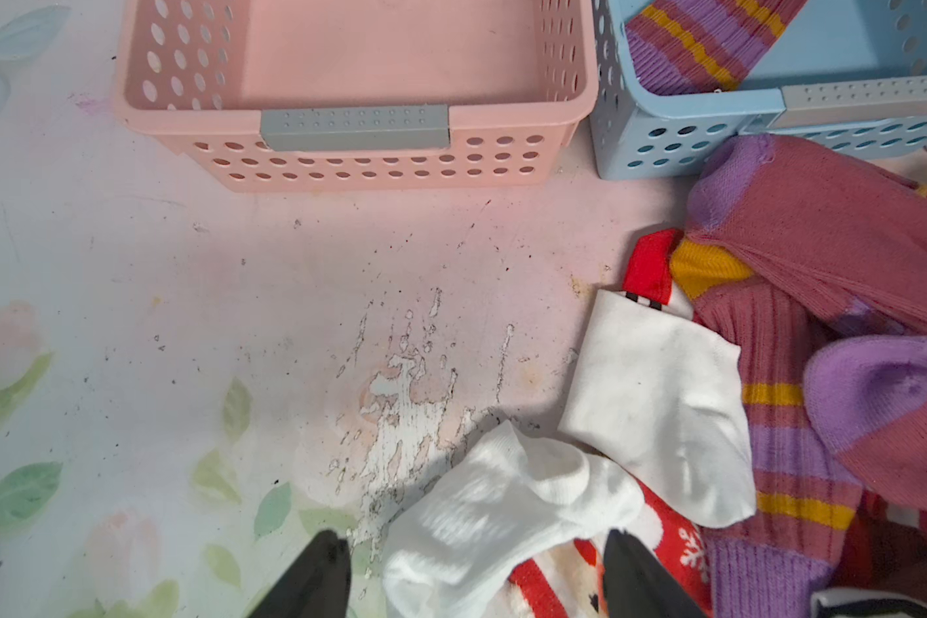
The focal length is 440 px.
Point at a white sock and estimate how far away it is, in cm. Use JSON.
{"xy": [528, 493], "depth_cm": 20.0}
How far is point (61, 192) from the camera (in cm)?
26.9
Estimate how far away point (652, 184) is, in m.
0.270
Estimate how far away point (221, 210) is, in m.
0.266
